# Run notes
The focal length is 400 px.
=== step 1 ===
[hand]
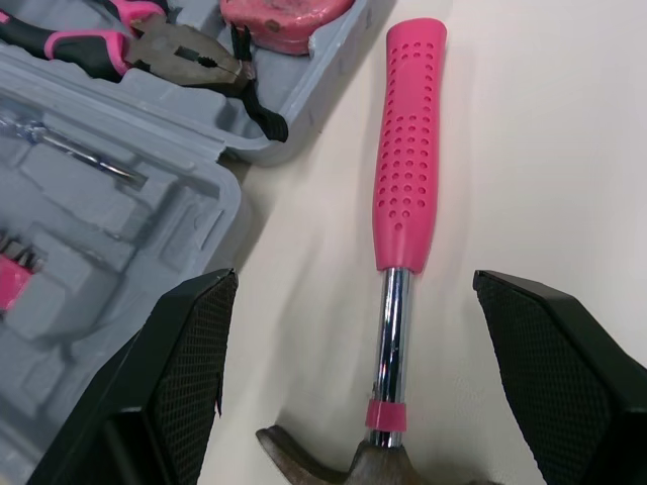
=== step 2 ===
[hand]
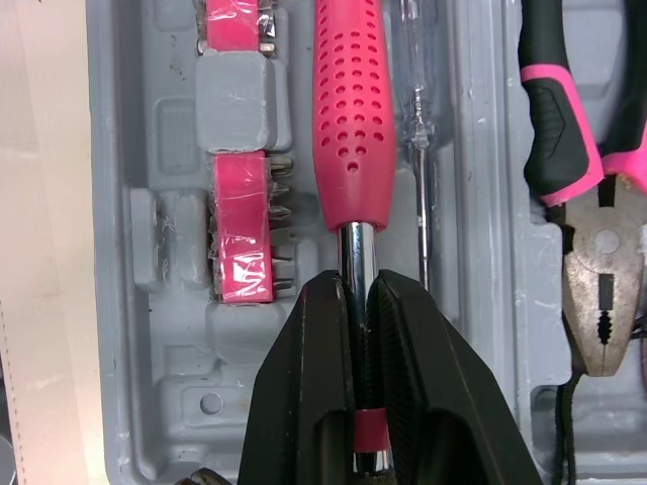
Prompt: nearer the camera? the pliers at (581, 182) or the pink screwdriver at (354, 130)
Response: the pink screwdriver

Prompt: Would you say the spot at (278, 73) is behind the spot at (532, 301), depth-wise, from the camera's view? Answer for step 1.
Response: yes

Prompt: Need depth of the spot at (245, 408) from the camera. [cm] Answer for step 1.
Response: 13.4 centimetres

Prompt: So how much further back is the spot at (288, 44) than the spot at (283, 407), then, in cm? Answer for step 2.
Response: 6.5 centimetres

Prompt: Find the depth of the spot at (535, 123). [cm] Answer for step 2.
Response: 12.1 centimetres

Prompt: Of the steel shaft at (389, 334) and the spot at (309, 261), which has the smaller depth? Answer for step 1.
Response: the steel shaft at (389, 334)

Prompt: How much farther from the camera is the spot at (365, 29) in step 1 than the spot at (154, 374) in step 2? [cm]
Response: 2.7 centimetres

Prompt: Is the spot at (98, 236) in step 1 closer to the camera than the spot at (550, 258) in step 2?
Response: no

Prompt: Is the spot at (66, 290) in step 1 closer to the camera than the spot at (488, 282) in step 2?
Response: no

